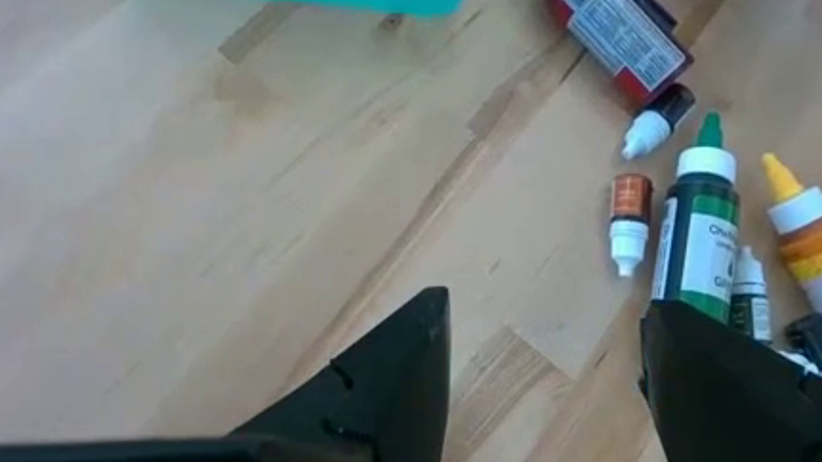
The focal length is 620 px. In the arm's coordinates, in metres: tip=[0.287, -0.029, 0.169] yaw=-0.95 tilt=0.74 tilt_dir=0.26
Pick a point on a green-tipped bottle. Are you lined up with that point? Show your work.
Green-tipped bottle: at (697, 249)
Spot straight below the gripper: (400, 381)
Gap right in the picture ≈ 0.121 m
Gap up in the picture ≈ 0.056 m
Picture right, in the arm's axes = (cos(yaw), sin(yaw)) = (cos(-0.95), sin(-0.95)) = (0.582, -0.813)
Picture up, in the arm's axes = (-sin(yaw), cos(yaw)) = (0.813, 0.582)
Move = gap right × picture right + gap up × picture up = 0.121 × (0.582, -0.813) + 0.056 × (0.813, 0.582) = (0.116, -0.066) m
Goal = tip + move = (0.287, -0.029) + (0.116, -0.066) = (0.403, -0.095) m
Distance to move = √(0.116² + (-0.066)²) = 0.133 m
Lined up (within 0.02 m)? 0.133 ≥ 0.02, so no
